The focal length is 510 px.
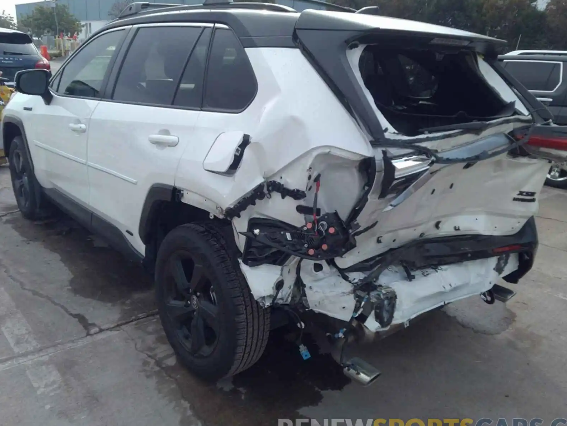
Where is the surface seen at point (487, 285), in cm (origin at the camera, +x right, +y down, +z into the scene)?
(118, 42, 292)

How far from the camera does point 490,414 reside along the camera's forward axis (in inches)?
109

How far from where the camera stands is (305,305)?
239 centimetres

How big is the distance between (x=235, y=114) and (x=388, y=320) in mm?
1204

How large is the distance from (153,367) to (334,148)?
1789 millimetres

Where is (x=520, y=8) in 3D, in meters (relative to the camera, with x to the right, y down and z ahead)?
(9.34, -8.05, 19.70)

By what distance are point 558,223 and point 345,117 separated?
4.94 m

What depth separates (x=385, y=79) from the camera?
3.37 m

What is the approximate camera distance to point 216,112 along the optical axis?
2553 mm

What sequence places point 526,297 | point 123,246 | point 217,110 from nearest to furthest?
point 217,110 < point 123,246 < point 526,297

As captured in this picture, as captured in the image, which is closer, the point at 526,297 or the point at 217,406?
the point at 217,406

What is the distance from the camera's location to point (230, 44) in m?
2.64

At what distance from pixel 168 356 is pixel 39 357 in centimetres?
76

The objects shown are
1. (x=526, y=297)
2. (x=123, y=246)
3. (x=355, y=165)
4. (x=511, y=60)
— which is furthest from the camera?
(x=511, y=60)

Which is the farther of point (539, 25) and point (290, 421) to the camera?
point (539, 25)

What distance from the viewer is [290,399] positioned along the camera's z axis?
280 centimetres

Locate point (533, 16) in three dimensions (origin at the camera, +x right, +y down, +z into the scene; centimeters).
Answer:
(988, -776, 1971)

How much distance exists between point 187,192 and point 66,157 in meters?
1.84

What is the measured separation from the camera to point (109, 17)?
150 ft

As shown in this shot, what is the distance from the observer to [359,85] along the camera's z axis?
215 centimetres

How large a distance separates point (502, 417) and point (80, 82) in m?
3.65

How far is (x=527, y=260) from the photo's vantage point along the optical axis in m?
3.12

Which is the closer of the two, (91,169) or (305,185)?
(305,185)
